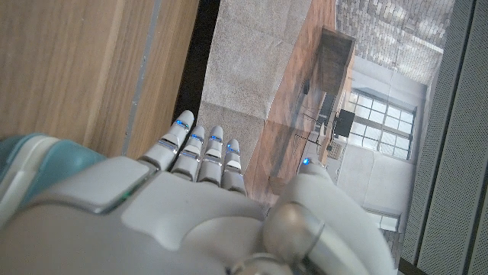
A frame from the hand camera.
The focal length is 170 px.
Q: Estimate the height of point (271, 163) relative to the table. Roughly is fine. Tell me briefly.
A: Point (271, 163) is 31 centimetres above the table.
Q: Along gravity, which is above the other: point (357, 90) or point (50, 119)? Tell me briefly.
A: Of point (357, 90) and point (50, 119), point (357, 90) is higher.
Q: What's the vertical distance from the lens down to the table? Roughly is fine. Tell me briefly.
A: The camera is 12 centimetres above the table.
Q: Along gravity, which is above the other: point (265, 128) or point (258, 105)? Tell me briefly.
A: Of point (265, 128) and point (258, 105), point (265, 128) is higher.
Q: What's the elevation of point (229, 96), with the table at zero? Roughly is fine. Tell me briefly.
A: Measured up from the table, point (229, 96) is at 14 centimetres.
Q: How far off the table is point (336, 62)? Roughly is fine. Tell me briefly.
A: Relative to the table, the height of point (336, 62) is 44 centimetres.
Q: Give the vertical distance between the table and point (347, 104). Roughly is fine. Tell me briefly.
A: Relative to the table, the height of point (347, 104) is 51 centimetres.
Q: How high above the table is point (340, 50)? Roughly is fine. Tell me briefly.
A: Relative to the table, the height of point (340, 50) is 44 centimetres.
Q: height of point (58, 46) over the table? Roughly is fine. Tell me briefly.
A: Measured up from the table, point (58, 46) is at 0 centimetres.
